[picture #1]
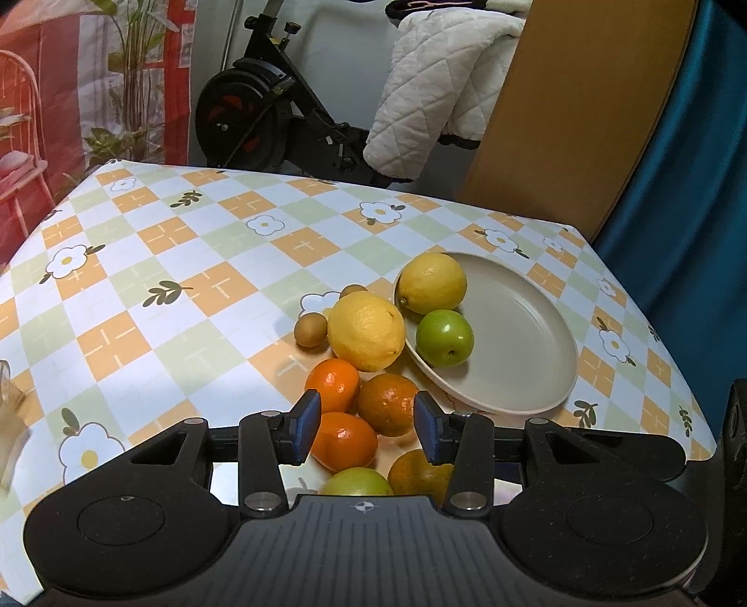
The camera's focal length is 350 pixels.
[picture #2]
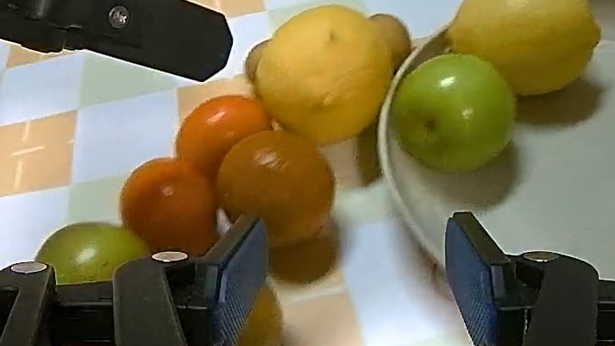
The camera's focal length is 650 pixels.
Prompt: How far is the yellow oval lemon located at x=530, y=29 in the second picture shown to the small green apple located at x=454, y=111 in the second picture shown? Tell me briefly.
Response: Around 5.3 centimetres.

